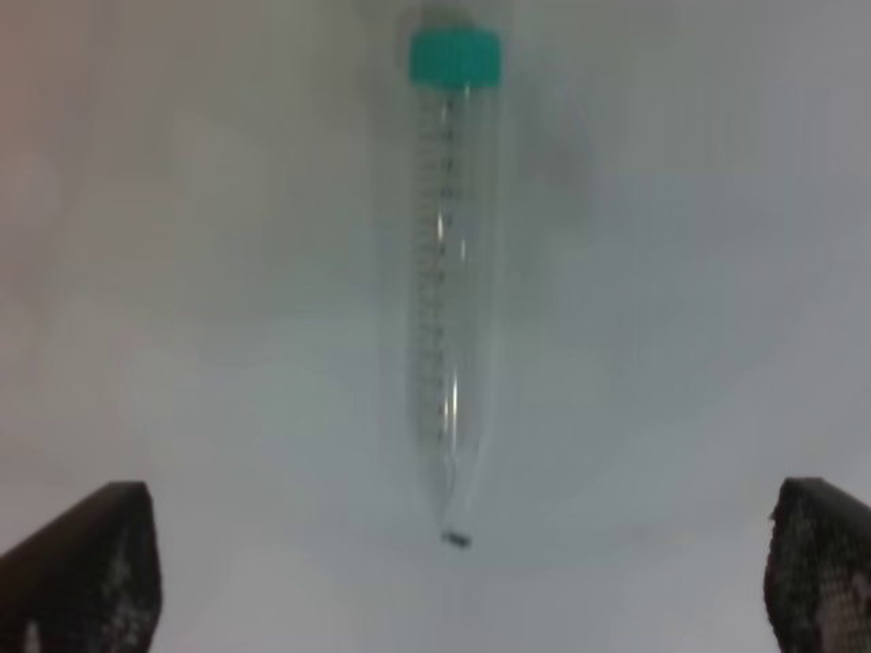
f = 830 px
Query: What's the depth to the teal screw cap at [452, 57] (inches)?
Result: 7.7 in from the camera.
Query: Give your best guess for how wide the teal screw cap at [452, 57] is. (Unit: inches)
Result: Roughly 0.6 in.
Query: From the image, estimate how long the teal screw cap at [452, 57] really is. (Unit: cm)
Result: I'd put the teal screw cap at [452, 57] at 2.1 cm.
